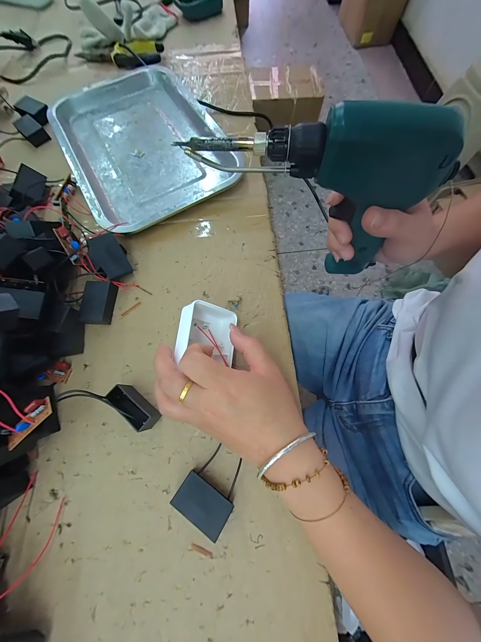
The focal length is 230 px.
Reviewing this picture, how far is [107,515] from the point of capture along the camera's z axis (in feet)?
0.683

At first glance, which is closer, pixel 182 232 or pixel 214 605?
pixel 214 605

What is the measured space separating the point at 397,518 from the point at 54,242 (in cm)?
54.6

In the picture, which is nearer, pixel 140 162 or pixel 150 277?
pixel 150 277

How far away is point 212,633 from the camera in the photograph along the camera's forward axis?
0.598ft

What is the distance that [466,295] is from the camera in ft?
0.644

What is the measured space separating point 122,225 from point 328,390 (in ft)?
1.351

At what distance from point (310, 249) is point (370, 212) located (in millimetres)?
1123

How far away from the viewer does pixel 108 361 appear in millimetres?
253

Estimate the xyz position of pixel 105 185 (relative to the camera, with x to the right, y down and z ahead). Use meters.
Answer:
(-0.194, -0.195, 0.330)

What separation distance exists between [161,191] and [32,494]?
370 mm

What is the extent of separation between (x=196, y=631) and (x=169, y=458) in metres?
0.125

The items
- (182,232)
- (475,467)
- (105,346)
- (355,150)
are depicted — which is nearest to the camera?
(355,150)

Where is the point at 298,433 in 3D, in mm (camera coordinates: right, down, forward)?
(45, 87, 178)

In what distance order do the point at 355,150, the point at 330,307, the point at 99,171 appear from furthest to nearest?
the point at 330,307, the point at 99,171, the point at 355,150

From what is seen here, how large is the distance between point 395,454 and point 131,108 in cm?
66.0

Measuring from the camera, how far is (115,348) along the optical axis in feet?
0.844

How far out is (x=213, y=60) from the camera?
1.401 ft

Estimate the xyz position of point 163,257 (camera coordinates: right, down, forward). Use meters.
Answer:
(-0.098, -0.081, 0.291)

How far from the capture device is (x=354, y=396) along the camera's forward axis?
36.0 cm

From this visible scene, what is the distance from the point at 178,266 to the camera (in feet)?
0.942

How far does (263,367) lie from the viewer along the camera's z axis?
19.5 centimetres

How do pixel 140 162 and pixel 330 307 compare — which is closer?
pixel 140 162
